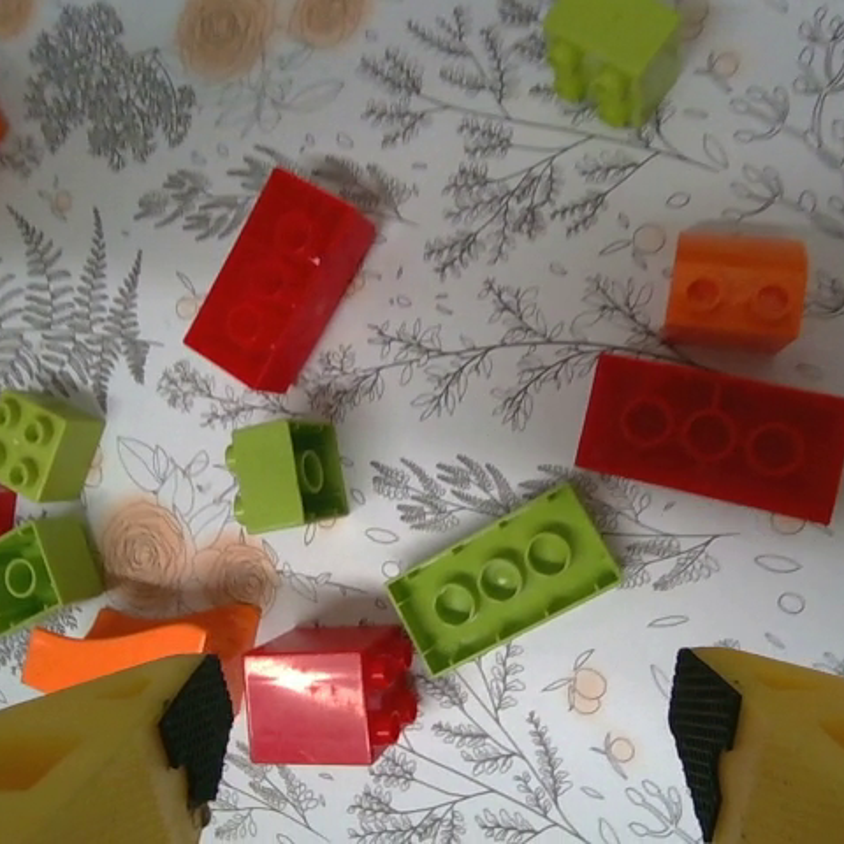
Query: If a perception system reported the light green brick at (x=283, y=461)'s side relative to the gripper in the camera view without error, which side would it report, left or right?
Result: left
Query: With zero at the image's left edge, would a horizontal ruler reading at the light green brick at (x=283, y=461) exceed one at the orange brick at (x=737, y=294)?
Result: no
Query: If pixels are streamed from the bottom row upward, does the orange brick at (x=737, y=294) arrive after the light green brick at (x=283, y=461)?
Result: yes
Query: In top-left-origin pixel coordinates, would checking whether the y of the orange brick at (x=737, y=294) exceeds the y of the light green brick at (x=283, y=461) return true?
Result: no
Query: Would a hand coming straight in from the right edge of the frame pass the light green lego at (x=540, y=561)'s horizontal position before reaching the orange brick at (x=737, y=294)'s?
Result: no
